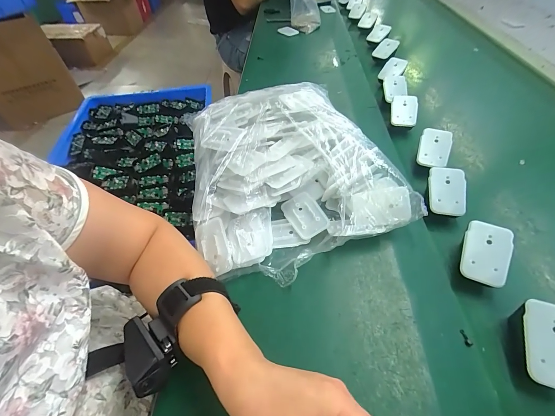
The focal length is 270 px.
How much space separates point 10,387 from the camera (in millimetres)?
179

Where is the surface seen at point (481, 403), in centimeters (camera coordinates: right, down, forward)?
(17.3, 16.6, 23.1)

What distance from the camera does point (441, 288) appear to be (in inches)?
11.82

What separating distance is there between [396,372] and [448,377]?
4.4 centimetres

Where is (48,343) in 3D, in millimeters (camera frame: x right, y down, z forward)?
(-168, 100, 201)

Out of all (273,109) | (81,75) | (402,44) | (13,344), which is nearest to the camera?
(13,344)

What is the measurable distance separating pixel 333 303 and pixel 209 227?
169 millimetres

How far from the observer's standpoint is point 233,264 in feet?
1.028

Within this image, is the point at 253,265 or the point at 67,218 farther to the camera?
the point at 253,265

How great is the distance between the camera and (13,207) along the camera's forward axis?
17.0 centimetres

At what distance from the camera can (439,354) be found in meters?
0.256

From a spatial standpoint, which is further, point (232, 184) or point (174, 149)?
point (174, 149)

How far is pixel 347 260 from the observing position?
0.331 m

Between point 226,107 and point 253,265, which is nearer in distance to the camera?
point 253,265

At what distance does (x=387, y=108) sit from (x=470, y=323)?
393 millimetres

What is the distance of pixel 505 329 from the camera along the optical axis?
0.274 metres

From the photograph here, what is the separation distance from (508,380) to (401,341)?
0.309ft

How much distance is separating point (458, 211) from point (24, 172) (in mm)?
434

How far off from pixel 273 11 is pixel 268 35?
78 millimetres

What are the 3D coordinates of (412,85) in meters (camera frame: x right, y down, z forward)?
(0.295, -0.268, 0.599)

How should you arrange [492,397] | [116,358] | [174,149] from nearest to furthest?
1. [492,397]
2. [116,358]
3. [174,149]

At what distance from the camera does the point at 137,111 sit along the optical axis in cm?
77.6

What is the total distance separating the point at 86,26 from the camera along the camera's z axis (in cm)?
189.6
